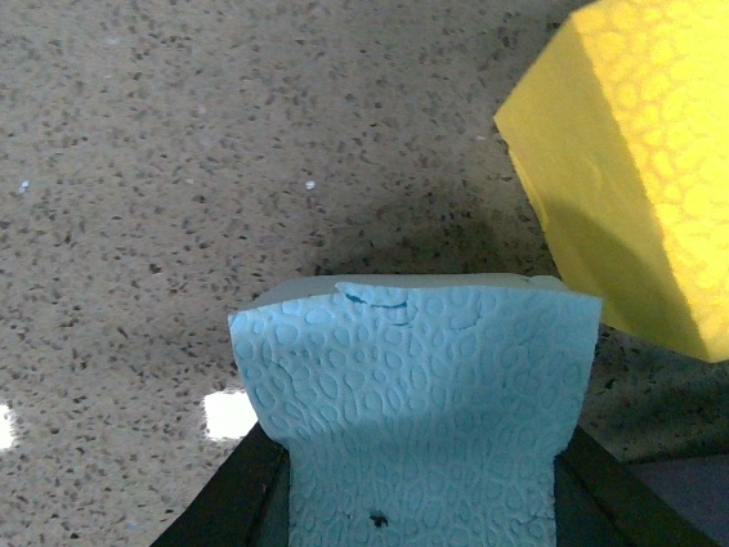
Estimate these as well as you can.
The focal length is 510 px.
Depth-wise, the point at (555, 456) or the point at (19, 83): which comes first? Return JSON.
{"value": "point at (555, 456)"}
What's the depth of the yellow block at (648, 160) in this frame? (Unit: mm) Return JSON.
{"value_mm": 75}
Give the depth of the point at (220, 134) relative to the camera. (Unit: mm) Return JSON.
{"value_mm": 141}
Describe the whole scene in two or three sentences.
A light-blue object with a bumpy, pebbled surface sits between two black gripper fingers at the bottom of the view. A yellow object with a similar texture is at the upper right, and part of a dark bluish object shows at the lower right. The surface behind them is grey-brown and speckled, with bright reflections on the left.
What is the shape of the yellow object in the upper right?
It is box-shaped, with flat sides and straight edges.
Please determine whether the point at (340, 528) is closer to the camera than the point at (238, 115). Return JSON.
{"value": true}
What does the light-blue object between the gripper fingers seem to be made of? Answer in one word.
Foam
